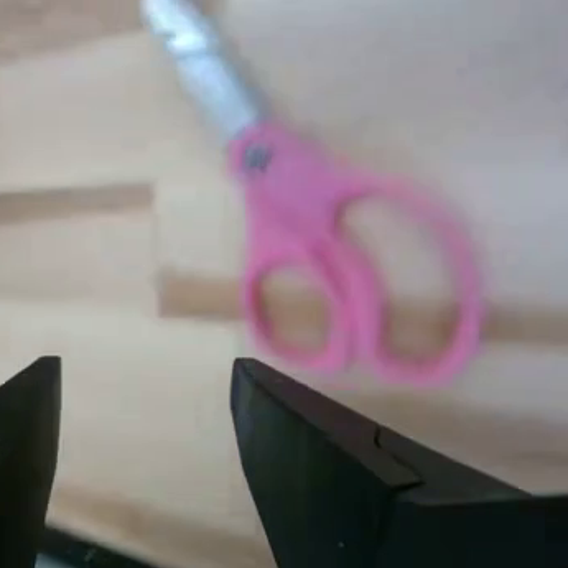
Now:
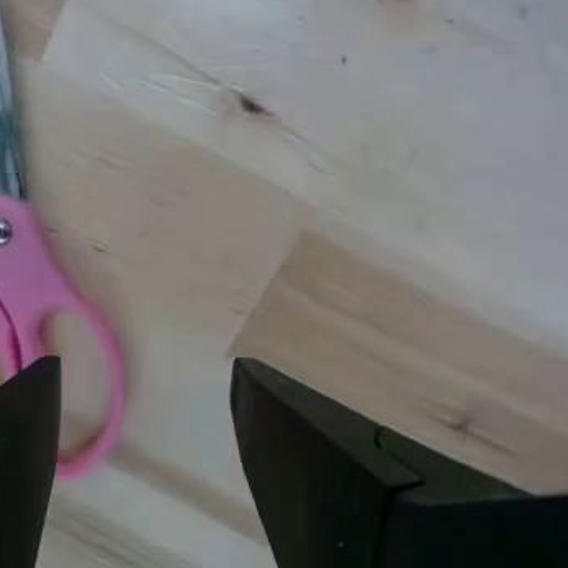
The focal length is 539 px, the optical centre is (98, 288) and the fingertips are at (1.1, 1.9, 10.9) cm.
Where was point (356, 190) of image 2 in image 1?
out of view
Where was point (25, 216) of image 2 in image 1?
[276, 134]
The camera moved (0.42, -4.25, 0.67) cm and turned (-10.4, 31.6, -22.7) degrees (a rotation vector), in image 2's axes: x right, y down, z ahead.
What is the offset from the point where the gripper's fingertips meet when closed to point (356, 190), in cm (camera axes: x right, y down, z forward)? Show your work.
In image 1: out of view, so can't triangulate
Depth ≈ 12.3 cm
Right of the camera = (x − centre x) × depth ÷ focal length = (356 − 98) × 12.3 ÷ 539 = 5.9 cm
Down from the camera = (y − centre y) × depth ÷ focal length = (190 − 288) × 12.3 ÷ 539 = -2.2 cm
Offset = (right, down, depth) − fingertips = (5.9, -2.2, 12.3) − (1.1, 1.9, 10.9) = (4.8, -4.1, 1.4) cm
Between the fingers? no
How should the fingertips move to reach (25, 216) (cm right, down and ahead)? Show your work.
In image 1: (276, 134)
Lens distortion: small
Corrected for the turn = (276, 134) rotated by (10.4, -31.6, 22.7) degrees = (45, 58)
Parallax in y = 58 − 216 = -158 px
Pixels from centre = 58 − 288 = -230 px
Depth = (focal length × move down − pixels from centre × move ahead) ÷ parallax = (539 × (-4.25) − (-230) × 0.67) ÷ (-158) = (-2290.75 − (-154.1)) ÷ (-158) = -2136.65 ÷ (-158) = 13.5 cm
Right of the camera = (x − centre x) × depth ÷ focal length = (25 − 98) × 13.5 ÷ 539 = -1.8 cm
Down from the camera = (y − centre y) × depth ÷ focal length = (216 − 288) × 13.5 ÷ 539 = -1.8 cm
Offset = (right, down, depth) − fingertips = (-1.8, -1.8, 13.5) − (1.1, 1.9, 10.9) = (-2.9, -3.7, 2.6) cm
Between the fingers? no
